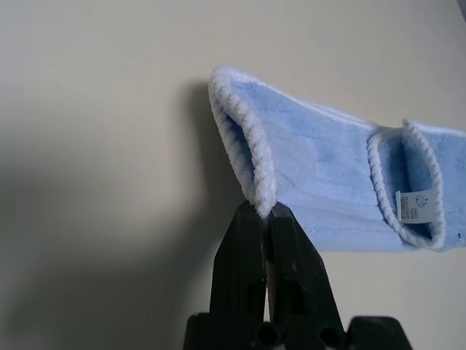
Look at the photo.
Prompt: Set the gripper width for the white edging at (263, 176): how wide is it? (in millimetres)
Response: 18

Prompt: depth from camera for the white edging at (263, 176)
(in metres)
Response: 0.111

